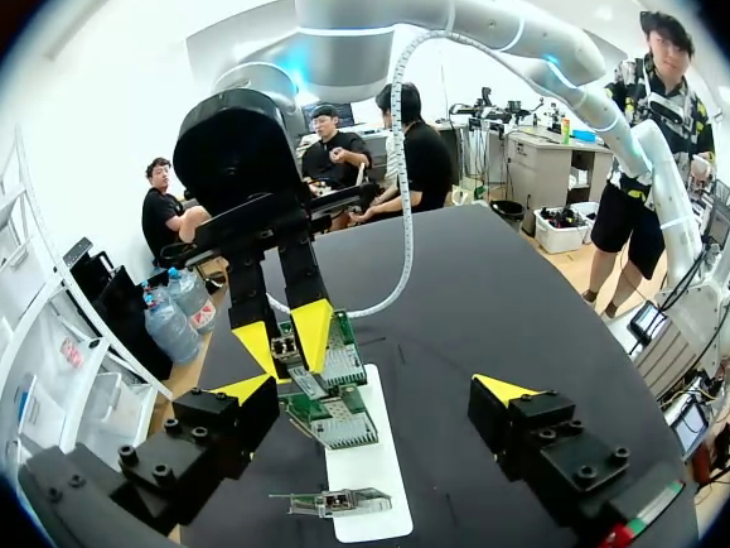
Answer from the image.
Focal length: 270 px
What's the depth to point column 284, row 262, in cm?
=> 15 centimetres
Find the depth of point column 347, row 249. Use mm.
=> 606 millimetres
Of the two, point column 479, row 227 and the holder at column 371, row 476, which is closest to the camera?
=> the holder at column 371, row 476
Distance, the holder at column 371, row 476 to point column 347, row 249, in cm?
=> 47 centimetres
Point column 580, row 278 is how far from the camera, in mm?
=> 1309 millimetres
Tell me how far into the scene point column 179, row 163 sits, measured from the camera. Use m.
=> 0.11 metres
